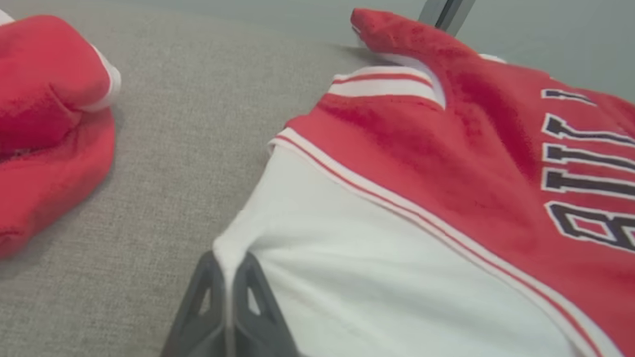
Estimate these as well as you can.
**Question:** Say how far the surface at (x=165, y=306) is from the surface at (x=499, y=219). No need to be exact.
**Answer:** Just about 146 mm.

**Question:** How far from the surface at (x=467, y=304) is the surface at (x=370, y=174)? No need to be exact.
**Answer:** ~70 mm

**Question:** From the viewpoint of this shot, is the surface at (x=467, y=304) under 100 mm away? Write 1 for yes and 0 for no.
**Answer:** 0

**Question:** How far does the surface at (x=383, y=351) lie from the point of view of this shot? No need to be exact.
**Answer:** Around 126 mm.

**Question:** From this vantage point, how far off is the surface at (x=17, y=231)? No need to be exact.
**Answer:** 110 mm, roughly.

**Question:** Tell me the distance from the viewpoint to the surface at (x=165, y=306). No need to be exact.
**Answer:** The surface at (x=165, y=306) sits about 127 mm away.

